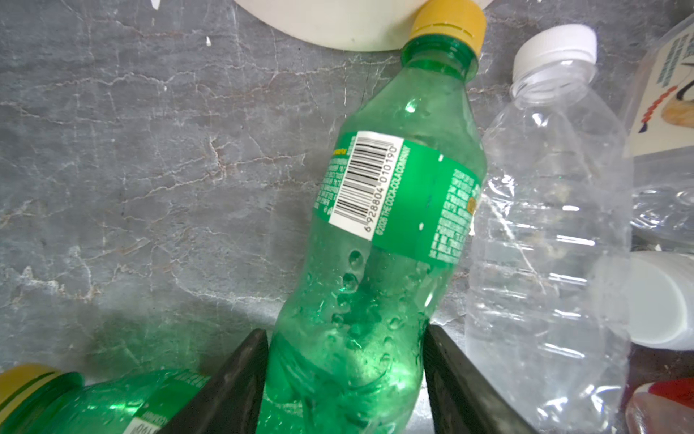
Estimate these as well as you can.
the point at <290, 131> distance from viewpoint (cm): 13
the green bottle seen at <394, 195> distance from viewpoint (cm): 7
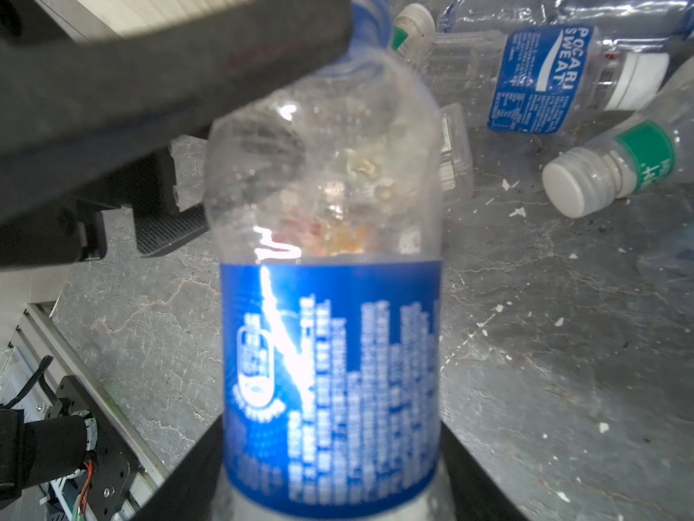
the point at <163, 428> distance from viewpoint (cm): 32
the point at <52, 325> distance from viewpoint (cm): 46
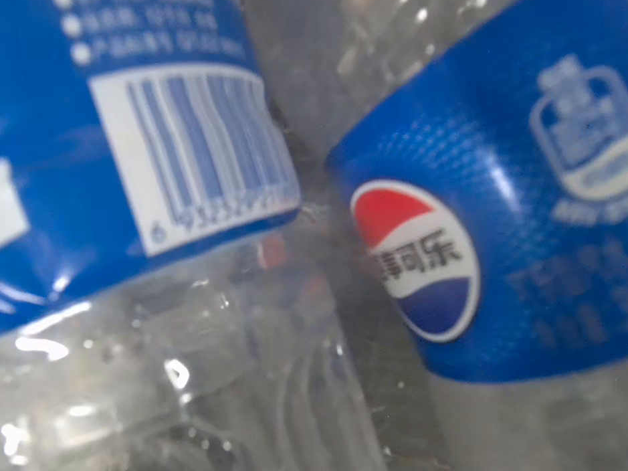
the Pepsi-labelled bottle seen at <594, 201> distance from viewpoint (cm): 6
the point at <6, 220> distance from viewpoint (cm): 4
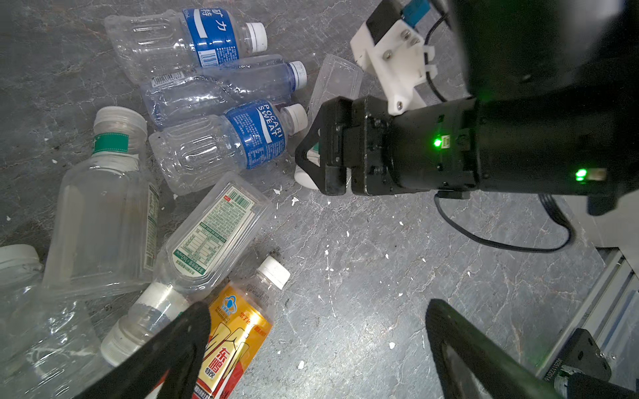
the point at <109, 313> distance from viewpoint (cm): 21
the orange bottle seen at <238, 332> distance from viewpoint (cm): 18
